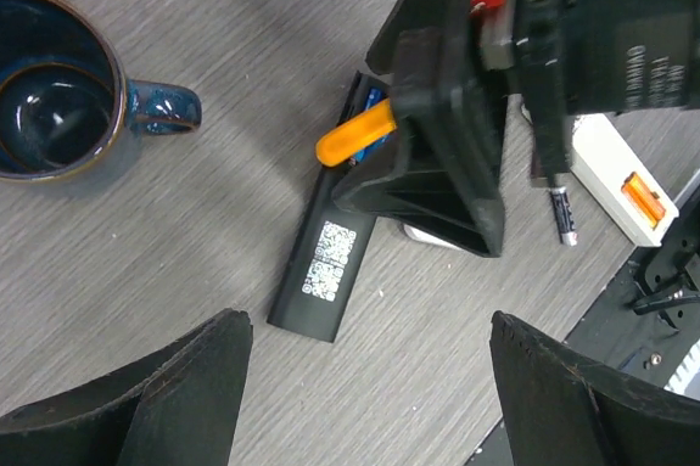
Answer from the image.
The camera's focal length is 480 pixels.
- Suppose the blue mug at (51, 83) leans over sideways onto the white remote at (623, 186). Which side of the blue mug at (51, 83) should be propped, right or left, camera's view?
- right
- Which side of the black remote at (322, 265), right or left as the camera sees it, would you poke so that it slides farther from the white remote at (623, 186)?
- right
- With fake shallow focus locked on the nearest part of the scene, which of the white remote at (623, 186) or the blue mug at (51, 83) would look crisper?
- the blue mug
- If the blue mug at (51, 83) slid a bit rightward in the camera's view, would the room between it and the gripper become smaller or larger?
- smaller
